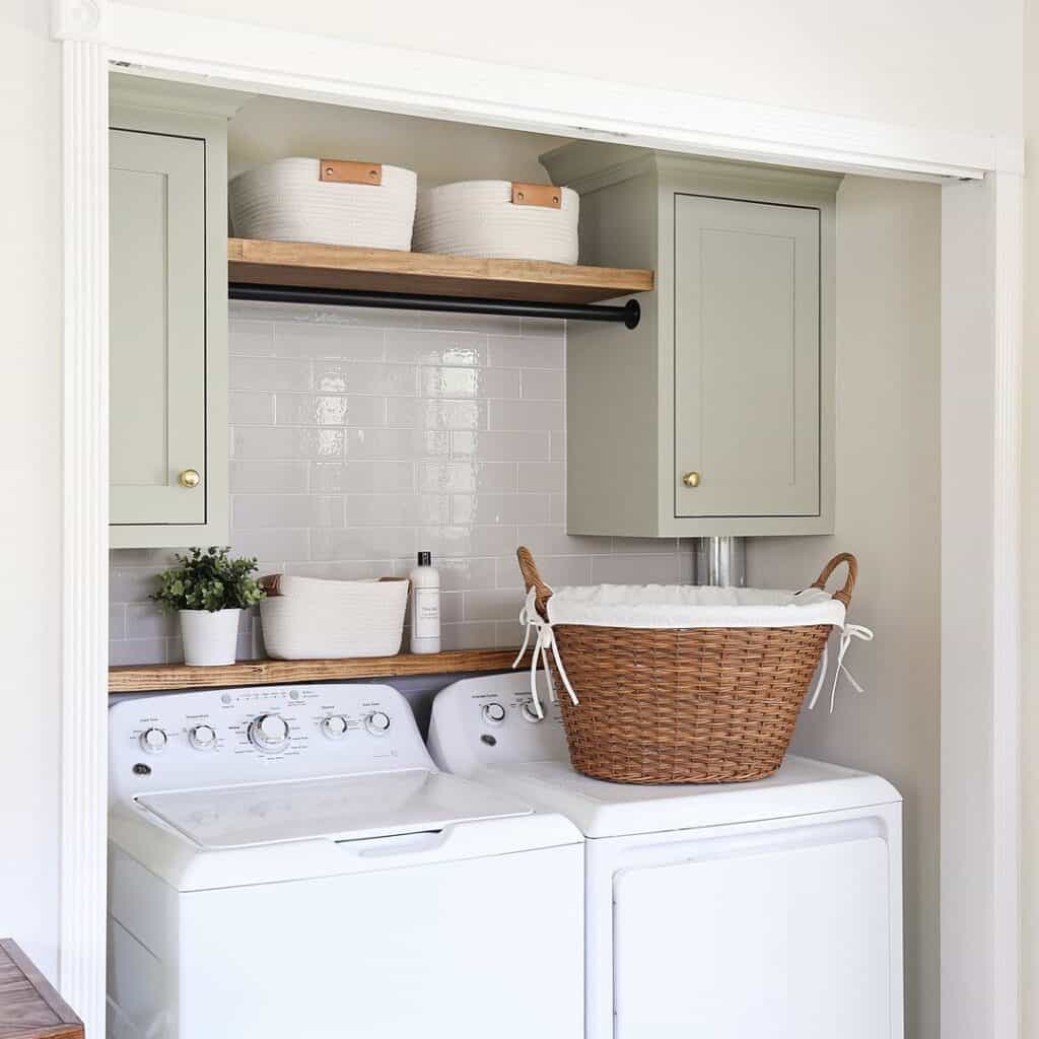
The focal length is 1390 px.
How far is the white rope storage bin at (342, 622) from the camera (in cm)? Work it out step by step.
Opposite edges: (259, 617), (404, 621)
Real size: about 28.9 cm
Apparent size = sqrt((404 - 259)^2 + (621 - 617)^2) = 145 px
Depth = focal length * real size / apparent size = 1390 * 28.9 / 145 = 277.0 cm
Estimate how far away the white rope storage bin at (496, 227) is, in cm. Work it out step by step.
Opposite edges: (415, 215), (579, 226)
Real size: about 33.0 cm
Apparent size = sqrt((579 - 415)^2 + (226 - 215)^2) = 164 px
Depth = focal length * real size / apparent size = 1390 * 33.0 / 164 = 279.7 cm
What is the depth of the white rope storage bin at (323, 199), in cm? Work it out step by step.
Opposite edges: (229, 194), (416, 208)
Real size: about 35.8 cm
Apparent size = sqrt((416 - 229)^2 + (208 - 194)^2) = 188 px
Depth = focal length * real size / apparent size = 1390 * 35.8 / 188 = 264.7 cm
